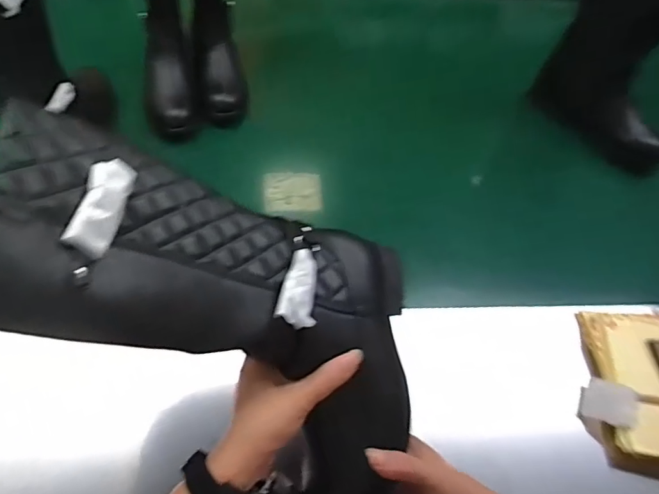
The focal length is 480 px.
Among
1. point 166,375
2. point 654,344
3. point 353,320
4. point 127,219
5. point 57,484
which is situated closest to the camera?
point 127,219

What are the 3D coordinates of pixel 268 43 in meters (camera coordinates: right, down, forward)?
(-0.175, -0.552, 1.321)

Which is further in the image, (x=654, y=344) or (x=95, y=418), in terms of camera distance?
(x=95, y=418)

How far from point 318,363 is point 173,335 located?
11.8 cm

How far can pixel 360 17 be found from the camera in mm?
1215

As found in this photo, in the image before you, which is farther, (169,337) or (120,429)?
(120,429)

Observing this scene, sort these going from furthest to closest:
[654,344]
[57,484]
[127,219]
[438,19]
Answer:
[438,19], [57,484], [654,344], [127,219]

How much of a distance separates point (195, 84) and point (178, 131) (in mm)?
101

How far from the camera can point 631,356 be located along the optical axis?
23.45 inches

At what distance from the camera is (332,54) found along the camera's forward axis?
1.302m

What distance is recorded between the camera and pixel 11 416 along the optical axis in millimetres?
754

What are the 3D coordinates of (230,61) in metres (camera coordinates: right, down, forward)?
(-0.172, -0.314, 0.814)

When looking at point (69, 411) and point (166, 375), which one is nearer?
point (69, 411)

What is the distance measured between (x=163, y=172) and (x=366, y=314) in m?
0.206

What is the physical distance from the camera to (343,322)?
1.301 feet

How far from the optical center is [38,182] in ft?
0.953

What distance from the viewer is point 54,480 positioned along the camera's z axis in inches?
30.43

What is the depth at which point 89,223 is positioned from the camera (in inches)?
11.40

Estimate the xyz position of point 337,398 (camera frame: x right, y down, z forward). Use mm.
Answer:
(5, 128, 405)

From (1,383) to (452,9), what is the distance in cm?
117.0

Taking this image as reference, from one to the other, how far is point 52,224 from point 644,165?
998 millimetres

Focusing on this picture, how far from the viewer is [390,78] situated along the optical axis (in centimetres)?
130.3

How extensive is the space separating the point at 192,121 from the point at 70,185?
0.504 metres
